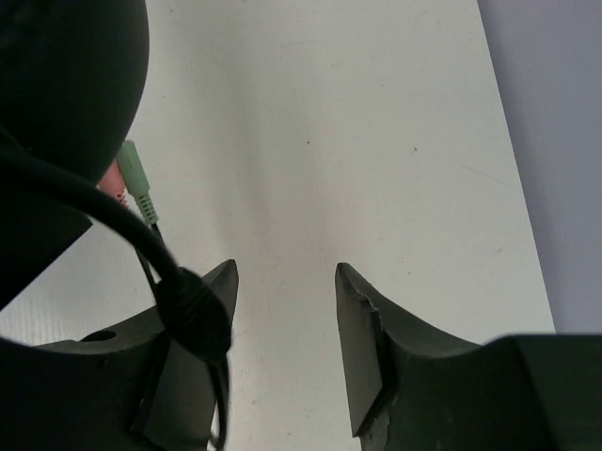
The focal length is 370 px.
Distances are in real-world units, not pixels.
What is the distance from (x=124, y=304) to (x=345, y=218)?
23.5 centimetres

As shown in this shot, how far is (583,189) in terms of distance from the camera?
0.45 m

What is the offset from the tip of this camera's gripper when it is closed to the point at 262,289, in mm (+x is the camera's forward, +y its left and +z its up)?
(215, 32, -41)

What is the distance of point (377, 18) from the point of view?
0.46m

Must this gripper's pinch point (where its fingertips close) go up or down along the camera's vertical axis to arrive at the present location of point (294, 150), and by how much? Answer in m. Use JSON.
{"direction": "up", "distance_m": 0.103}

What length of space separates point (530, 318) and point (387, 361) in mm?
509

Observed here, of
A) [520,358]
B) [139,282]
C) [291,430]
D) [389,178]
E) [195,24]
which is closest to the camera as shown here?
[520,358]

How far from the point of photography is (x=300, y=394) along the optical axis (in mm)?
362

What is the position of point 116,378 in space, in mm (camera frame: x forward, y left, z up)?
(53, 27, -21)

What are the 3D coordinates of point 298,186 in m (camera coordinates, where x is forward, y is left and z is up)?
(0.393, 0.003, 0.047)

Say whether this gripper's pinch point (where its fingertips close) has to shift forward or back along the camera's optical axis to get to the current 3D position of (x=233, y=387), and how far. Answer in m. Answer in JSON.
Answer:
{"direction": "forward", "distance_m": 0.192}

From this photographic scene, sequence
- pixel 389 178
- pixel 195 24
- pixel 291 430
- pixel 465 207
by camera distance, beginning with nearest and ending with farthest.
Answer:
1. pixel 291 430
2. pixel 195 24
3. pixel 389 178
4. pixel 465 207

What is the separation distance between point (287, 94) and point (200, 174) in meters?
0.13

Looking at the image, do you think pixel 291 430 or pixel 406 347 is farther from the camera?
pixel 291 430

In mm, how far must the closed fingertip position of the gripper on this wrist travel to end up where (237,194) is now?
233

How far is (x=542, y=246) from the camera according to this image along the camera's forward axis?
50.4 centimetres

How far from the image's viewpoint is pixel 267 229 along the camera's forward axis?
375 mm

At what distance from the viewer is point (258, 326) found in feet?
1.17

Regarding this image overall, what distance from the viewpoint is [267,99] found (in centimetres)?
39.5

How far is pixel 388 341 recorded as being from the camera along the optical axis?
0.241ft

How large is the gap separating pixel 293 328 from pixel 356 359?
0.28m

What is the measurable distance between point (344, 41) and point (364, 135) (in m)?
0.12

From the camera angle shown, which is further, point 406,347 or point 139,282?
point 139,282

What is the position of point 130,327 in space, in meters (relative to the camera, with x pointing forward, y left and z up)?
(0.082, 0.038, -0.022)

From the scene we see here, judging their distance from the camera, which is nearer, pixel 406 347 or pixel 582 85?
pixel 406 347

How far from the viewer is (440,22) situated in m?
0.50

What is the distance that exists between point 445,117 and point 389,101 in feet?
0.28
